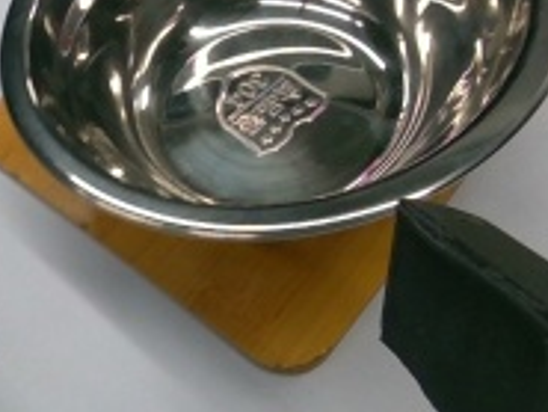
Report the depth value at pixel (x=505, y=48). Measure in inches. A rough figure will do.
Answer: Around 6 in.
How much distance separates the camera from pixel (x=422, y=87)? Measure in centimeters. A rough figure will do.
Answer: Around 19 cm.
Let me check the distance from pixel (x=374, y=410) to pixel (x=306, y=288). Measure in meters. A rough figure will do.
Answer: Around 0.03 m.
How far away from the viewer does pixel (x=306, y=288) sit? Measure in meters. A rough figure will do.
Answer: Around 0.17 m.
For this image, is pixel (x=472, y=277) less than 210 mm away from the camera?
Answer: Yep.
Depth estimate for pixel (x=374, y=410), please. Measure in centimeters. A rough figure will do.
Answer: Around 16 cm.
